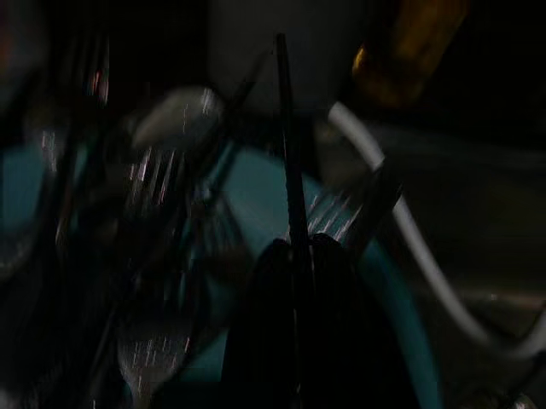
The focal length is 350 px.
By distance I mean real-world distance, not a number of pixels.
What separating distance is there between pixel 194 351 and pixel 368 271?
8.0 centimetres

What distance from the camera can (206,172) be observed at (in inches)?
6.89

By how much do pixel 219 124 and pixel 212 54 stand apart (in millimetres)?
85

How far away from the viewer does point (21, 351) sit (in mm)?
112

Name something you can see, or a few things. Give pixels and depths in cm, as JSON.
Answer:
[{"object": "cutlery", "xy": [159, 183], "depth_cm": 16.1}]

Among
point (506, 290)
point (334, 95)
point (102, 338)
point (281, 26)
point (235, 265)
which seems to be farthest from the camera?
point (506, 290)

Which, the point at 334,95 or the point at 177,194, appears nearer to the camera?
the point at 177,194

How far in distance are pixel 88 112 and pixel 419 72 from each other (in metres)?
0.250

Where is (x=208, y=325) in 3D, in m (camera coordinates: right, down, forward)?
(-0.025, 0.048, 0.133)

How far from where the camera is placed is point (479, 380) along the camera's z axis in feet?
1.273

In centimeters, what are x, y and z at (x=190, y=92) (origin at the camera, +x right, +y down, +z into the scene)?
(-4.4, -5.8, 18.4)

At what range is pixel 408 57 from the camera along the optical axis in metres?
0.277

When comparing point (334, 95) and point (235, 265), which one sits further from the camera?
point (334, 95)

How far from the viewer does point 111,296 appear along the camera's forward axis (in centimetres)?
13.1

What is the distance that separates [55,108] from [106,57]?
6.9cm

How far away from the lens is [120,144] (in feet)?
0.540

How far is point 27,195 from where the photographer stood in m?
0.148

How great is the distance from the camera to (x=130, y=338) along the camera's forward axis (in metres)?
0.122
